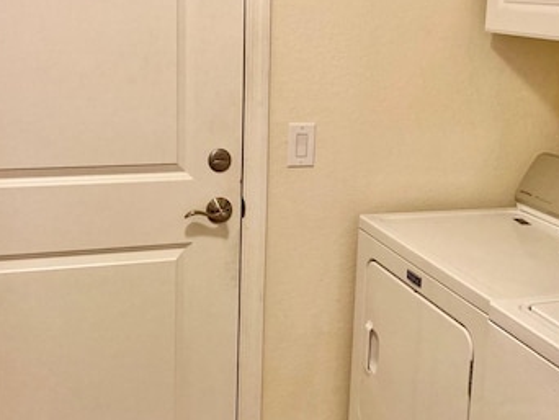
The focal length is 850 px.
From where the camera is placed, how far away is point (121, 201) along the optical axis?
2.21 m

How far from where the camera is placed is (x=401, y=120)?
2.39 m

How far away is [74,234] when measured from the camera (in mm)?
2201

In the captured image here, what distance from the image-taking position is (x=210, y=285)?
234 cm

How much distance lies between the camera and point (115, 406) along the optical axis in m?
2.36

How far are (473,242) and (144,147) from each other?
0.88 meters

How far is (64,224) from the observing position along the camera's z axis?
2185 mm

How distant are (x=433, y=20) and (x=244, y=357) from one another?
1.09 meters

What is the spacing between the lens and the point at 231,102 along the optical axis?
2.23 metres

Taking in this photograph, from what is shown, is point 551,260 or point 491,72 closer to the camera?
point 551,260

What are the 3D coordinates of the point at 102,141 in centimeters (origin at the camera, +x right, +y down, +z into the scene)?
(-45, -17, 216)

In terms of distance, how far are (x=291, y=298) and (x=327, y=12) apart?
811 millimetres

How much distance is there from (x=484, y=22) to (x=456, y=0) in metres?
0.11

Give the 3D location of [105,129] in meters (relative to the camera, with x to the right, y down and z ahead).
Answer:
(-0.44, -0.20, 2.15)

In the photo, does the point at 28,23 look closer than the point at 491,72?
Yes

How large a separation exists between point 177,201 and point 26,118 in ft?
1.42

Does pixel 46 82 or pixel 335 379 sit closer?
pixel 46 82

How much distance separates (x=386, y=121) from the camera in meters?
2.38

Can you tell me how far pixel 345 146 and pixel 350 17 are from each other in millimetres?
358

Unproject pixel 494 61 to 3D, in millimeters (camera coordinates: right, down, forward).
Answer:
(630, -436, 2432)

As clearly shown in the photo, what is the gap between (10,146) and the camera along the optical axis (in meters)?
2.10
